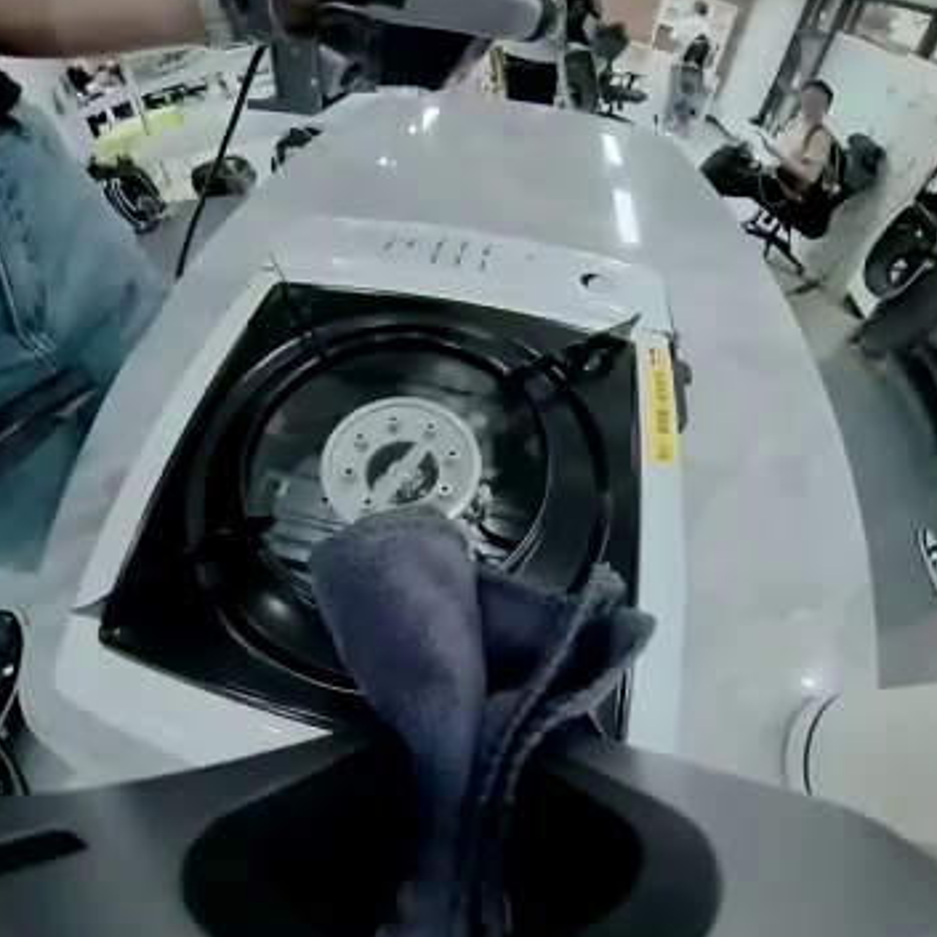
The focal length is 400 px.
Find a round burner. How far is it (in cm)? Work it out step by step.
Position in the image: (400, 459)
Endpoints: (322, 463), (479, 452)
Apparent span = sqrt((479 - 322)**2 + (463 - 452)**2) = 157 px
True span ~ 5.7 cm
Distance from the camera = focal length * true span / apparent span = 400 * 5.7 / 157 = 14.5 cm
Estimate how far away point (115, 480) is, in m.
0.251
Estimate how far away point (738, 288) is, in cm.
36.8
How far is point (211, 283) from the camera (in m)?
0.334
